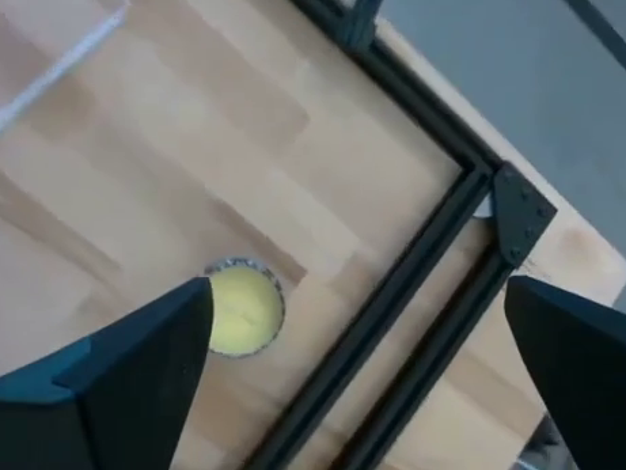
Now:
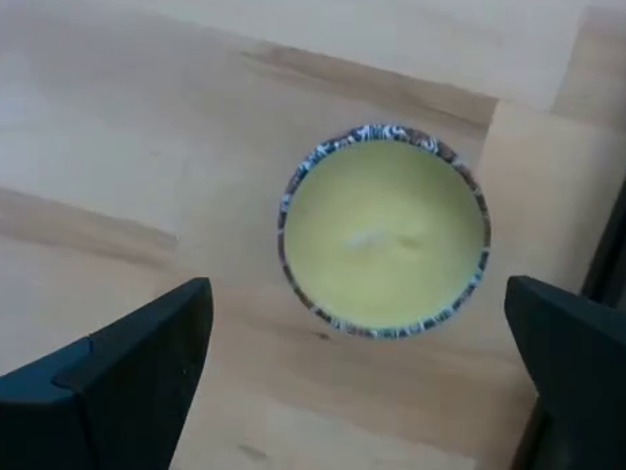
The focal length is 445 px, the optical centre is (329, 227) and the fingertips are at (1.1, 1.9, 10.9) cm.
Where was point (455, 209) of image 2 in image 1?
[272, 311]
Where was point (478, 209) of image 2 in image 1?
[281, 314]
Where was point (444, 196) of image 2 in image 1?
[272, 304]
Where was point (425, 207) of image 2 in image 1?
[261, 307]
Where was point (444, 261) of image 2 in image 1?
[259, 332]
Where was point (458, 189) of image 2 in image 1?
[276, 303]
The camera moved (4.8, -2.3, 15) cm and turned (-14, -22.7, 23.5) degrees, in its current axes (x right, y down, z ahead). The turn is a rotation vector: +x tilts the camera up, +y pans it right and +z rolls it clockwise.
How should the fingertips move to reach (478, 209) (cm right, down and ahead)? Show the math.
Match in image 1: (281, 314)
Lens distortion: small
With the camera's turn undone = (281, 314) rotated by (14, 22.7, -23.5) degrees = (474, 182)
Disparity in y = 182 - 209 = -27 px
Pixels from centre = 182 - 227 = -45 px
Depth = (focal length × move down - pixels from centre × move ahead) / disparity = (445 × (-2.3) - (-45) × 15) / (-27) = (-1023.5 - (-675)) / (-27) = -348.5 / (-27) = 12.9 cm
Right of the camera = (x - centre x) × depth / focal length = (478 - 329) × 12.9 / 445 = 4.3 cm
Down from the camera = (y - centre y) × depth / focal length = (209 - 227) × 12.9 / 445 = -0.5 cm
From the fingertips = (right, down, depth) - fingertips = (4.3, -0.5, 12.9) - (1.1, 1.9, 10.9) = (3.2, -2.4, 2.0) cm
Between the fingers? no
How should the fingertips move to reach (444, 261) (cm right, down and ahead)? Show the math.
Match in image 1: (259, 332)
Lens distortion: small
With the camera's turn undone = (259, 332) rotated by (14, 22.7, -23.5) degrees = (459, 207)
Disparity in y = 207 - 261 = -54 px
Pixels from centre = 207 - 227 = -20 px
Depth = (focal length × move down - pixels from centre × move ahead) / disparity = (445 × (-2.3) - (-20) × 15) / (-54) = (-1023.5 - (-300)) / (-54) = -723.5 / (-54) = 13.4 cm
Right of the camera = (x - centre x) × depth / focal length = (444 - 329) × 13.4 / 445 = 3.5 cm
Down from the camera = (y - centre y) × depth / focal length = (261 - 227) × 13.4 / 445 = 1.0 cm
From the fingertips = (right, down, depth) - fingertips = (3.5, 1.0, 13.4) - (1.1, 1.9, 10.9) = (2.4, -0.9, 2.5) cm
Between the fingers? no
